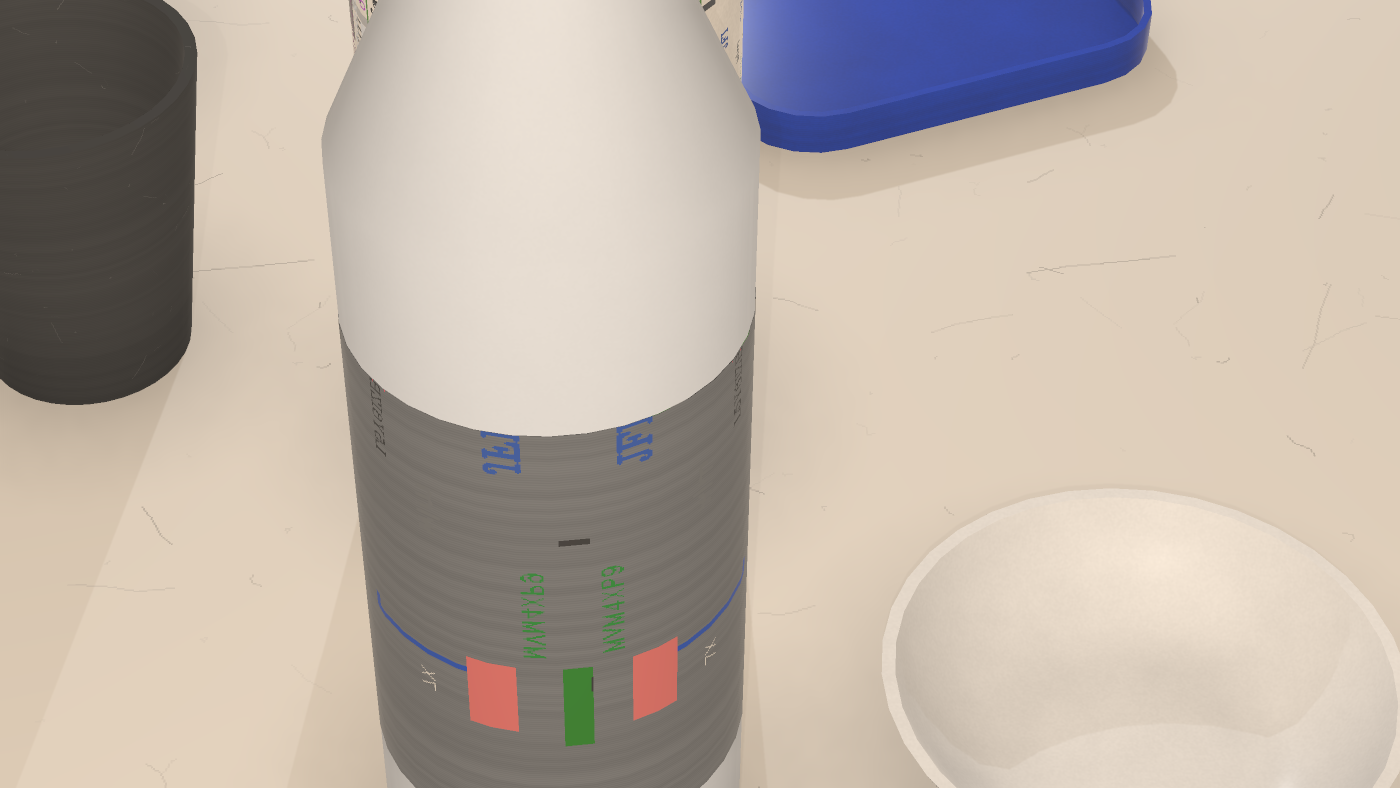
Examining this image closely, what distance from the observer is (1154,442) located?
0.688 metres

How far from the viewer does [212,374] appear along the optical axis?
0.703m

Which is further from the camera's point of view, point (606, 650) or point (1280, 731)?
point (1280, 731)

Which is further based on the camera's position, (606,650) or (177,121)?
(177,121)

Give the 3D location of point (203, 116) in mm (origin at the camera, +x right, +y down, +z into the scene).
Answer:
(-143, -80, 785)

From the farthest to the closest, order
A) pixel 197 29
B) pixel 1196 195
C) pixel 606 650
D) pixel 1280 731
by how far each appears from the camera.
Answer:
pixel 197 29
pixel 1196 195
pixel 1280 731
pixel 606 650

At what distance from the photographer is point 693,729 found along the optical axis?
0.538 meters

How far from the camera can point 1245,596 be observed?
2.068 ft

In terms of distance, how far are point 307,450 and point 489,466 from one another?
217 mm

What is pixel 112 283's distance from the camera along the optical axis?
2.181 ft

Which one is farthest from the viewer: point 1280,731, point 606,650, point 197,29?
point 197,29

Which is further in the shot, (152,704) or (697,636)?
(152,704)

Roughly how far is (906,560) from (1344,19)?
272mm

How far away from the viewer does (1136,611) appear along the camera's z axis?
25.03 inches

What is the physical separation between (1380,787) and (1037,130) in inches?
10.56

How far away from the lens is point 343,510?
2.187 feet

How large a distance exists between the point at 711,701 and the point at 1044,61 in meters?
0.310

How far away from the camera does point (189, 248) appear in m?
0.688

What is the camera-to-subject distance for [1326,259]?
2.435 ft

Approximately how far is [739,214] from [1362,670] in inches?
8.69

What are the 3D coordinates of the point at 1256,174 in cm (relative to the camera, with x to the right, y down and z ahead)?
(15.7, -6.2, 77.0)

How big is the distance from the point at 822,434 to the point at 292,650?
5.75 inches

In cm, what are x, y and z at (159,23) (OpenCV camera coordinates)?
(-13.4, -9.2, 67.4)
